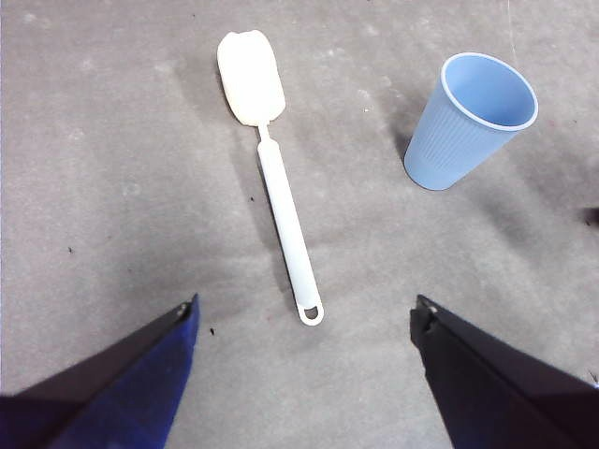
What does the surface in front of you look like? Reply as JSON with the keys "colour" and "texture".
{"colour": "grey", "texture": "speckled"}
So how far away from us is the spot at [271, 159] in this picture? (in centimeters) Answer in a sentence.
The spot at [271, 159] has a depth from the camera of 37.0 centimetres.
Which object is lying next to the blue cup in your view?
A white, long-handled utensil with a flat, rounded head is next to the blue cup.
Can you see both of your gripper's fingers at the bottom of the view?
Yes, both dark gripper fingers are visible at the bottom of the view.
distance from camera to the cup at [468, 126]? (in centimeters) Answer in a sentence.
From the lens, the cup at [468, 126] is about 32.5 centimetres away.
